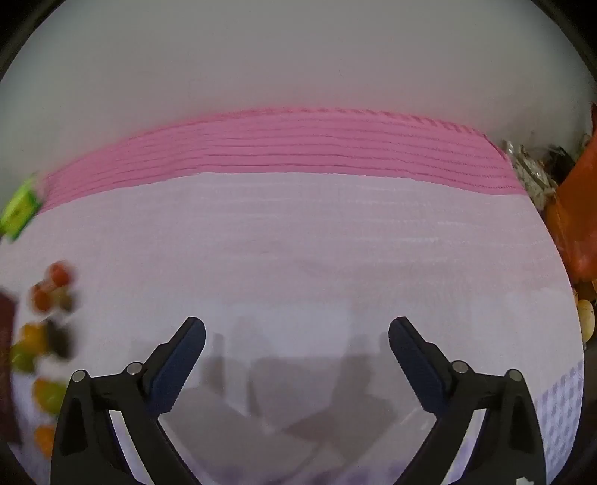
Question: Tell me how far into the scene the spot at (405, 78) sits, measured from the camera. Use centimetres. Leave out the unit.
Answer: 23.4

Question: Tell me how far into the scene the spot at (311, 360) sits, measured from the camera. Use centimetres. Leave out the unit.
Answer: 12.2

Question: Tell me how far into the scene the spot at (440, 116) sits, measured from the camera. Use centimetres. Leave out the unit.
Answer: 27.4

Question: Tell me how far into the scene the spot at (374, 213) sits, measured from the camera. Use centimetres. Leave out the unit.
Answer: 18.2

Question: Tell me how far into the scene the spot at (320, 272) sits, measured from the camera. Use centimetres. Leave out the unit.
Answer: 15.3

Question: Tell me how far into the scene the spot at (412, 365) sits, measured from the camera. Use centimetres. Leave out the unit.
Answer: 7.9

